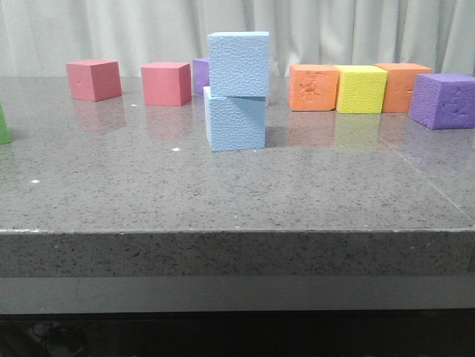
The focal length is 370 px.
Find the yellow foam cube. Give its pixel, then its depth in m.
(361, 88), 0.517 m
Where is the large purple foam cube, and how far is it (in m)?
(439, 100), 0.443 m
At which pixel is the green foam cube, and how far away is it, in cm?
(5, 137), 41.7 cm
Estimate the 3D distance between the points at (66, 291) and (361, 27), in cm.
77.1
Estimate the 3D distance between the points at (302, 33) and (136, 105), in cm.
42.2
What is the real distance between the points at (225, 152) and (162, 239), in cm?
16.0
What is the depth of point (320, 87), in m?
0.530
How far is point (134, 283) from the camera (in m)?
0.295
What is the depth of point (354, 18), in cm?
79.0
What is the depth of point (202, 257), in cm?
26.4
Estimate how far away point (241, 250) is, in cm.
26.1
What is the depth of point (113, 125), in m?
0.649
